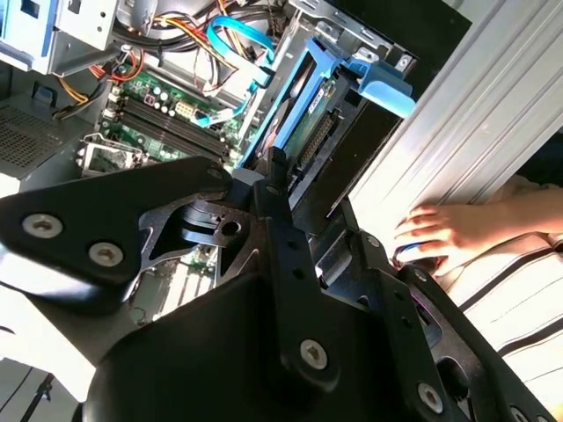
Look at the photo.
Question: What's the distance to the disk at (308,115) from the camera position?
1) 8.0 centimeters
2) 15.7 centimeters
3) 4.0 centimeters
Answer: 2

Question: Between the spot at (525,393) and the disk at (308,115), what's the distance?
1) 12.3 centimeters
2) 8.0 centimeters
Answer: 1

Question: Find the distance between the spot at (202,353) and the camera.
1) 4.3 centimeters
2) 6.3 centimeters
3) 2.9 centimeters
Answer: 2

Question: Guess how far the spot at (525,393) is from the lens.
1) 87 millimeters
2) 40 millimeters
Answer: 1

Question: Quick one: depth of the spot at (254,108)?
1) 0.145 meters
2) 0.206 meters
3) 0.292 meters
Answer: 3

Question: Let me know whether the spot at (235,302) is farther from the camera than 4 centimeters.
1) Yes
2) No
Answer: 1

